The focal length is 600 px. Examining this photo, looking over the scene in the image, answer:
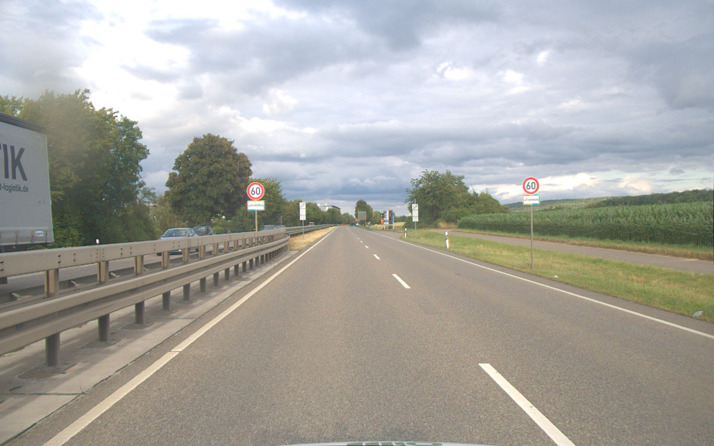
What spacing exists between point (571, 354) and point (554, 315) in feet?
9.63

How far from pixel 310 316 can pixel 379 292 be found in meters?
3.90

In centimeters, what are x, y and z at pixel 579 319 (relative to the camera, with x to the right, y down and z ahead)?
(347, 152, 961)

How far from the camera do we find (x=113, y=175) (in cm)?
4728

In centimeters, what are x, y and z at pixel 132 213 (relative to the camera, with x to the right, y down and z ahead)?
(-2106, -52, 5486)

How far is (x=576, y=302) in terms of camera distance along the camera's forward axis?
38.3ft

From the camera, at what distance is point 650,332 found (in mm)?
8602

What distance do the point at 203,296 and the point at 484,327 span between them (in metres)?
6.16

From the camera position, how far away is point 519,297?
1263cm

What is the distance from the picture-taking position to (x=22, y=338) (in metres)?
4.86

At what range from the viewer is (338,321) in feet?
30.7

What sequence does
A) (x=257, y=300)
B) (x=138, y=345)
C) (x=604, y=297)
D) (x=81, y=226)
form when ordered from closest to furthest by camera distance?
(x=138, y=345)
(x=257, y=300)
(x=604, y=297)
(x=81, y=226)

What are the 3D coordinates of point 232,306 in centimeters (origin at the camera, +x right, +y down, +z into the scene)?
(-235, 150, 1079)

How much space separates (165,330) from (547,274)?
12.2 m

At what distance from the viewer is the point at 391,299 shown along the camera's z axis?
40.1 feet

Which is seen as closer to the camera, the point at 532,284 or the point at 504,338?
the point at 504,338

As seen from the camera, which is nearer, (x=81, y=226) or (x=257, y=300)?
(x=257, y=300)

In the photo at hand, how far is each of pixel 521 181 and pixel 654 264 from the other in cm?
524

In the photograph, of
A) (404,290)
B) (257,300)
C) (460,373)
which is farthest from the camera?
(404,290)

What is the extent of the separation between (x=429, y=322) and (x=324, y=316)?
1.73 metres

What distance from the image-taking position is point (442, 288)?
46.4 feet

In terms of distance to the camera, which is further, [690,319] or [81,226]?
[81,226]

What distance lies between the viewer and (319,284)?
14841 millimetres
